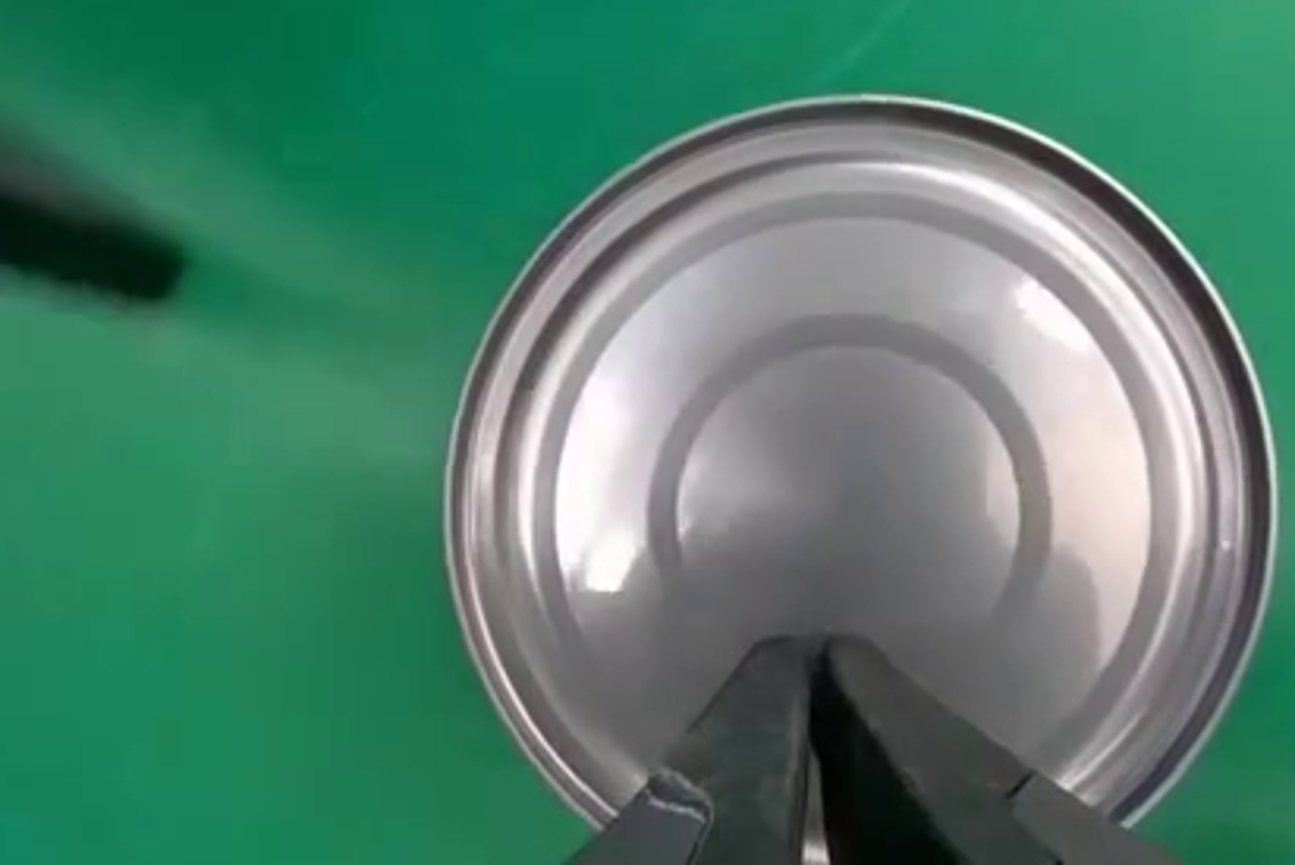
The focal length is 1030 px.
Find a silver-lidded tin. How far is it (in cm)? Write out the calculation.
Position in the image: (865, 407)
Opposite edges: (450, 460), (1270, 455)
Apparent size = sqrt((1270 - 450)**2 + (460 - 455)**2) = 820 px
Real size ~ 10.1 cm
Depth = focal length * real size / apparent size = 1030 * 10.1 / 820 = 12.7 cm
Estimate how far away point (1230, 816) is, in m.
0.131
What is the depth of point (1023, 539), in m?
0.125
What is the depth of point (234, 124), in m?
0.137
